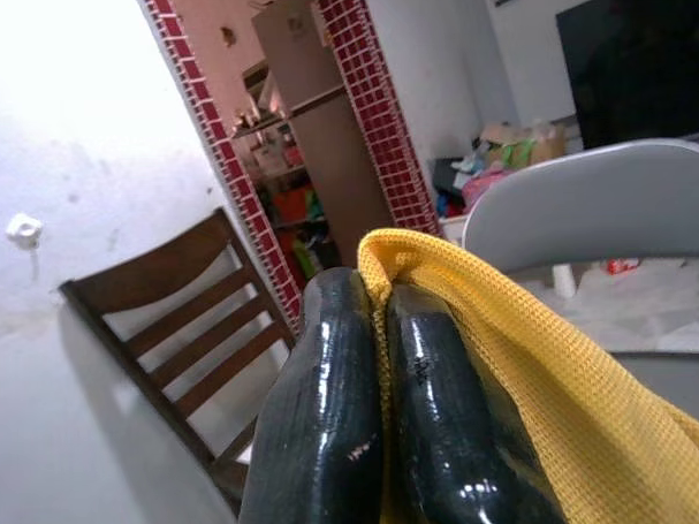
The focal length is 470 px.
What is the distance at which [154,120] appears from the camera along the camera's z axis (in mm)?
1013

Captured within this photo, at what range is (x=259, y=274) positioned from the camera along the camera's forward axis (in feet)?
3.880

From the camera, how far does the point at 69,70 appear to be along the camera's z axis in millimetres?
889

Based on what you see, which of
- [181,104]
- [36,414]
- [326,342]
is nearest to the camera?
[326,342]

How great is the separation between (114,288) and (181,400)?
26.3 cm

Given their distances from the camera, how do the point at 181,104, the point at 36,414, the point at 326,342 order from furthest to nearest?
the point at 181,104, the point at 36,414, the point at 326,342

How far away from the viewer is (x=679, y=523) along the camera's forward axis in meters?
0.068

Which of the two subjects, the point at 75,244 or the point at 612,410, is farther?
the point at 75,244

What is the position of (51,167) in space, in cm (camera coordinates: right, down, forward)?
(-54.6, -17.3, 85.1)

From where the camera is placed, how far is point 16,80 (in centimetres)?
82.4

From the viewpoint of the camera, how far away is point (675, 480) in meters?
0.070

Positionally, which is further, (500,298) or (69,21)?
(69,21)

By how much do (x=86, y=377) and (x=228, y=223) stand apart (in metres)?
0.443

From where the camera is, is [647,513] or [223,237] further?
[223,237]

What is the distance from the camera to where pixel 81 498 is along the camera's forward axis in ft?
2.760

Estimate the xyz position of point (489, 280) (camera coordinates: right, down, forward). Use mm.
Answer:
(25, 3, 85)

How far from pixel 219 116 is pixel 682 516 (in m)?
1.193

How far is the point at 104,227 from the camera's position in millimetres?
910

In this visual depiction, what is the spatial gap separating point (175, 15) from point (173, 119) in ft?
0.792

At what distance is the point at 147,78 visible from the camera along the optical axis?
100.8 centimetres

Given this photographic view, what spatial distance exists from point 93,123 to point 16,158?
0.157 metres

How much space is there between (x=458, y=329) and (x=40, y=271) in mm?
944

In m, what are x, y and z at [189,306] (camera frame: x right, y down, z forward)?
(-0.352, 0.099, 1.028)
